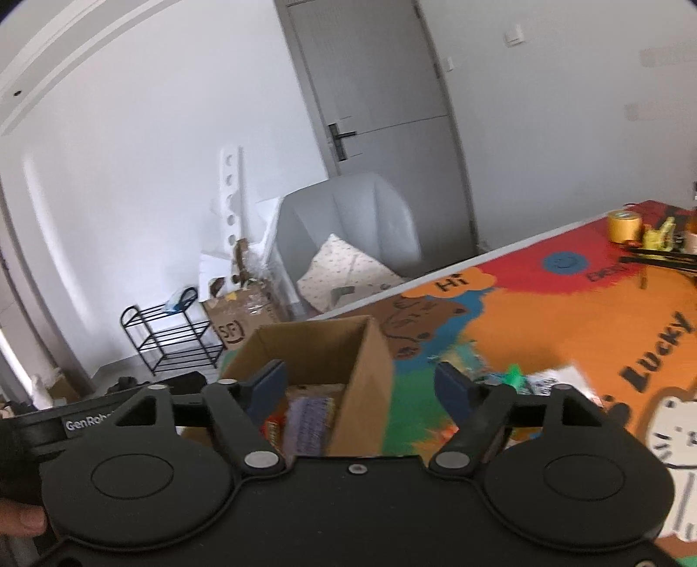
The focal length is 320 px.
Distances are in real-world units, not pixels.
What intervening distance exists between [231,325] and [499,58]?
78.39 inches

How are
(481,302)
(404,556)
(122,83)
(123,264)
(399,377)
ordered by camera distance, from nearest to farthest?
(404,556) < (399,377) < (481,302) < (122,83) < (123,264)

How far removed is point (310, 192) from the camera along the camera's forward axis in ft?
3.759

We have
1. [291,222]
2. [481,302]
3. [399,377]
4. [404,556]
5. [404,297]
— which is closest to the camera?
[404,556]

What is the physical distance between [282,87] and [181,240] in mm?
1130

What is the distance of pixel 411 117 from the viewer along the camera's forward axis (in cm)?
179.4

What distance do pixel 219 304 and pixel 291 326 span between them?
1514mm

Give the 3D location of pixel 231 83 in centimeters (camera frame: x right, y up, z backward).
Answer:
(-74.1, 119.9, -153.9)

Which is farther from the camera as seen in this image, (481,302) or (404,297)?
(404,297)

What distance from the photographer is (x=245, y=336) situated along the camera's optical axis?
182.4 centimetres

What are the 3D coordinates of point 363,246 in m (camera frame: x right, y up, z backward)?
(0.017, 0.150, -1.162)

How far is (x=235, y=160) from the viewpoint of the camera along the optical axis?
5.577ft

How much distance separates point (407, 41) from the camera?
158.5cm

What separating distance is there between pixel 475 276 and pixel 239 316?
1.513 m

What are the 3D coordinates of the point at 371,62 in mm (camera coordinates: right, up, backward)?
(79, 1358, -1621)

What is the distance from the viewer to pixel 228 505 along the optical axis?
0.043 m

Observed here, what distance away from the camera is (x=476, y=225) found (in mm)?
2099

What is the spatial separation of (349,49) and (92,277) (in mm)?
2343

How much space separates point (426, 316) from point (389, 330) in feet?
0.203

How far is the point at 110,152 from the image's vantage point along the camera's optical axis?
5.007 ft

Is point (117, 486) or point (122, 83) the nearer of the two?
point (117, 486)

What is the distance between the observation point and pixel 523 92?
109.6cm

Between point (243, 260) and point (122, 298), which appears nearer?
point (243, 260)
